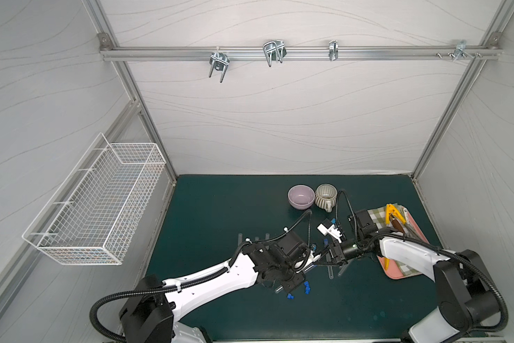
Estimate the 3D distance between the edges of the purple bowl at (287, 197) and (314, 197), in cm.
11.7
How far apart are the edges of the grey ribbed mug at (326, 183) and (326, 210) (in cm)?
13.0
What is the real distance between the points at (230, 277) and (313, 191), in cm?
66.3
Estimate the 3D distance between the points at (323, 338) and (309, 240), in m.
0.33
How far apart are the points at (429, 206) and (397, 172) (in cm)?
21.7
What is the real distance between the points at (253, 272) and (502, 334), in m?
0.83
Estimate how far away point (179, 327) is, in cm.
53.6
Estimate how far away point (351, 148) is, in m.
1.16
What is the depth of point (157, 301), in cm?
48.2
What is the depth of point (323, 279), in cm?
90.4
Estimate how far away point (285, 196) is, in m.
1.08
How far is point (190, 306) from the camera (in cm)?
44.1
